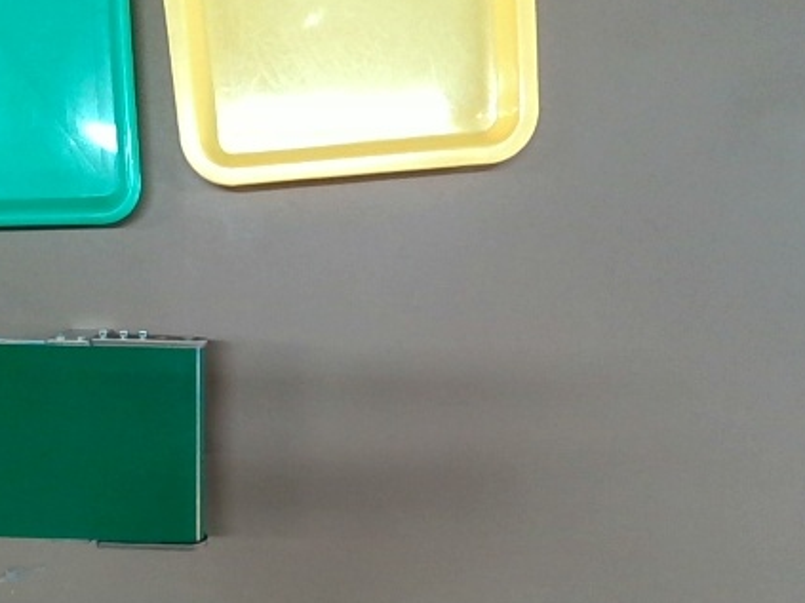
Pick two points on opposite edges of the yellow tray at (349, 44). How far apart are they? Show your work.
Physical size ~ 26.5 cm
Opposite edges: (172, 49), (535, 38)
Size in the image = sqrt((535 - 172)**2 + (49 - 38)**2) = 363 px
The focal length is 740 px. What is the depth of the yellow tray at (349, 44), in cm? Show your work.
Distance from the camera = focal length * physical size / size in the image = 740 * 26.5 / 363 = 54.0 cm
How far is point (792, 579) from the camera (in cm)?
63.3
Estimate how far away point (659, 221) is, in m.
0.577
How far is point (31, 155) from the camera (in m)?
0.568
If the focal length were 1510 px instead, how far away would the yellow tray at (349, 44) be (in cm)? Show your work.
Distance from the camera = focal length * physical size / size in the image = 1510 * 26.5 / 363 = 110.2 cm
